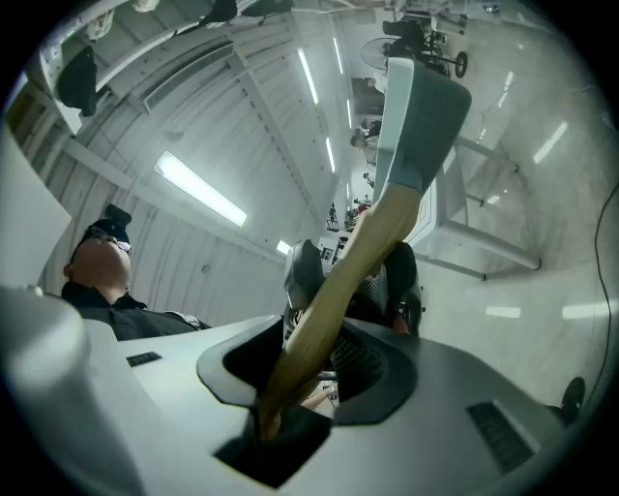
**Of pixel (336, 112) and pixel (221, 230), which has the smaller depth? Tell me briefly.**
Pixel (221, 230) sits closer.

**Of pixel (247, 139) and pixel (216, 198), which has the smaller depth? Tell me briefly.**
Pixel (216, 198) sits closer.

**Of pixel (288, 187) and pixel (266, 135), which has the smaller depth? Tell me briefly.**
Pixel (266, 135) sits closer.

**How far from the camera would you say pixel (282, 170) is? Give it in metres. A rough figure will do. Tell me briefly.**
About 2.8 metres.

